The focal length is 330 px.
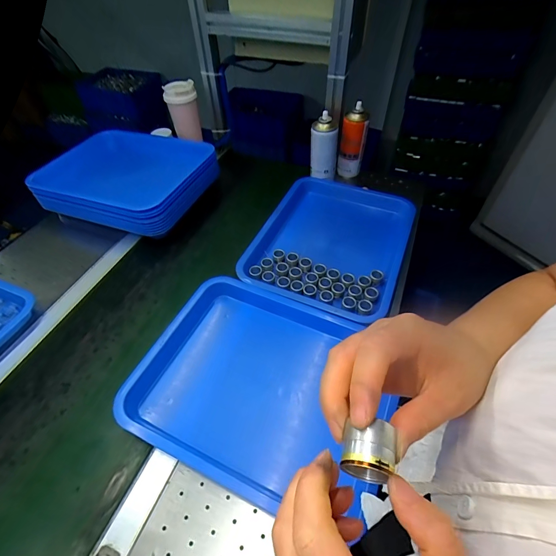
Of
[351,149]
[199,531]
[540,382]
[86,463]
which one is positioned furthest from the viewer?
[351,149]

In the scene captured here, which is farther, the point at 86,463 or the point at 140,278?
the point at 140,278

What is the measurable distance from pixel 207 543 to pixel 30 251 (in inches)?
28.74

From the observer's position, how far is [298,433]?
476 mm

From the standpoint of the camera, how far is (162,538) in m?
0.40

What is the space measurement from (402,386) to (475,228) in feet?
6.31

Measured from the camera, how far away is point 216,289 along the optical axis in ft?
2.02

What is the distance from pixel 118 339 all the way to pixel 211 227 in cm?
34.3

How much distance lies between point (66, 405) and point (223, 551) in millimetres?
323

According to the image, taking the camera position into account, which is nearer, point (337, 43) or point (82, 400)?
point (82, 400)

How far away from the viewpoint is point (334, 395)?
0.577 ft

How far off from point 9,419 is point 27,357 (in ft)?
0.35

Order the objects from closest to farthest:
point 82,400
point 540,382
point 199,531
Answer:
point 540,382, point 199,531, point 82,400

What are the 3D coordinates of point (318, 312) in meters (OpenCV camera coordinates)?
(0.072, 0.060, 0.574)

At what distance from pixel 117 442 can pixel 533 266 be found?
2140 mm

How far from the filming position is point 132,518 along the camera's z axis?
0.42 meters

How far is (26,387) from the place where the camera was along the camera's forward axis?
1.769 feet

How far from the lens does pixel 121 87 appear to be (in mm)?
2099

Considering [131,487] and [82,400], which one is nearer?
[131,487]

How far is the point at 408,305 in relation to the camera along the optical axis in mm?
1192

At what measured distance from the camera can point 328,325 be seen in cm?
56.9

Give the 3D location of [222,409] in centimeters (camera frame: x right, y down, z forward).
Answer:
(-8.5, 20.4, 50.6)

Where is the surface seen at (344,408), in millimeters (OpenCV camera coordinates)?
(35, 69, 173)
